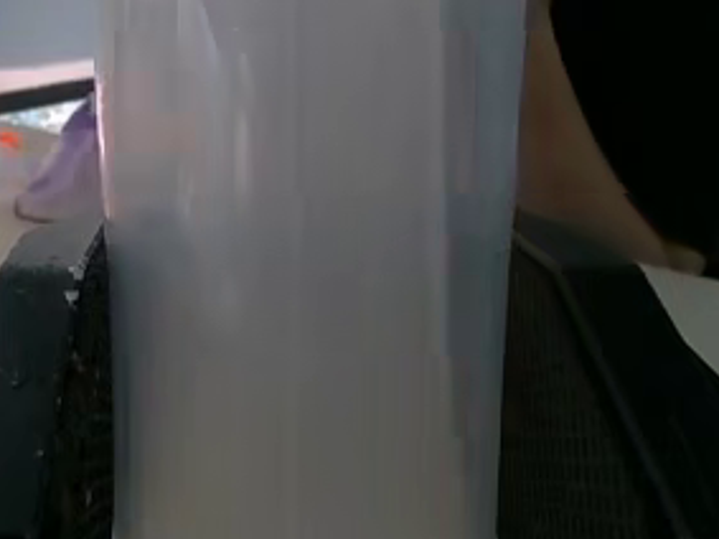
### Distance of pixel (575, 245) from the lens? (in centimetres) Digits only.
8.6

### What's the depth to pixel (214, 34)? (in centimetres) Digits only.
7.6

### pixel (47, 375) or pixel (24, 194) nearer to camera
pixel (47, 375)

